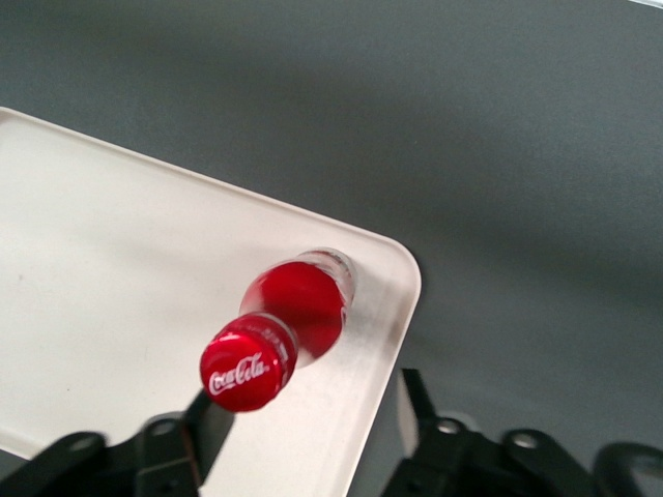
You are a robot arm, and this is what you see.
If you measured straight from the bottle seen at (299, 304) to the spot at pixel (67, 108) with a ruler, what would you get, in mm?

about 278 mm

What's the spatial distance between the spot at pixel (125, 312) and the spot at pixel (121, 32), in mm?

about 223 mm

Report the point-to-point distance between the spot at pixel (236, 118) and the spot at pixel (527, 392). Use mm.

about 310 mm

